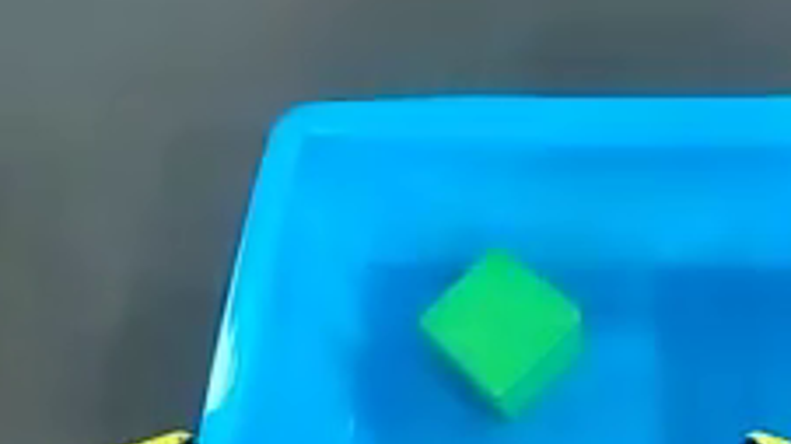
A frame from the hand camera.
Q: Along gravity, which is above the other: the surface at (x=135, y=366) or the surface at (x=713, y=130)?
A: the surface at (x=713, y=130)
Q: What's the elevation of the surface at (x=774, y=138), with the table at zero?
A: roughly 0.07 m
